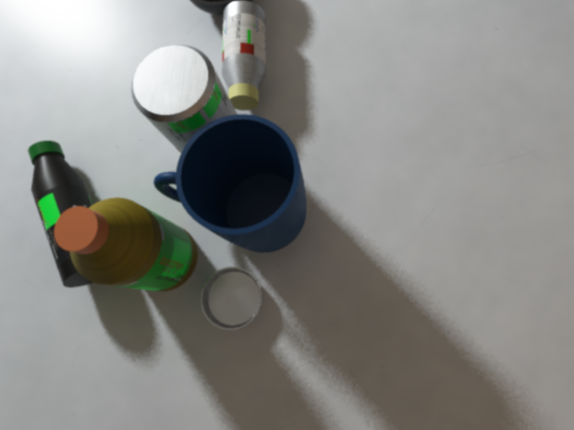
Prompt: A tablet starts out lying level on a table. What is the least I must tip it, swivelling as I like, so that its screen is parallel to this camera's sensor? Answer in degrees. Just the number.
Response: 16

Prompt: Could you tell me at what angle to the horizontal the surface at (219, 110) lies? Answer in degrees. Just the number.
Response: 90

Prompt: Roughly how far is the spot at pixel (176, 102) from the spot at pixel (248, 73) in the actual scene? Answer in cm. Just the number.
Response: 11.8

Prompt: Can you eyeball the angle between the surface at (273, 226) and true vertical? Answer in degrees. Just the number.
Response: 1

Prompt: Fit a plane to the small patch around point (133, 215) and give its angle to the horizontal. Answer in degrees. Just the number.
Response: 53

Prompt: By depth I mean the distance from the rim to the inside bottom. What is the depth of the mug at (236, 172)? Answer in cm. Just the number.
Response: 10.9

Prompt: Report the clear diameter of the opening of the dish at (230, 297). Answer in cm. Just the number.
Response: 5.4

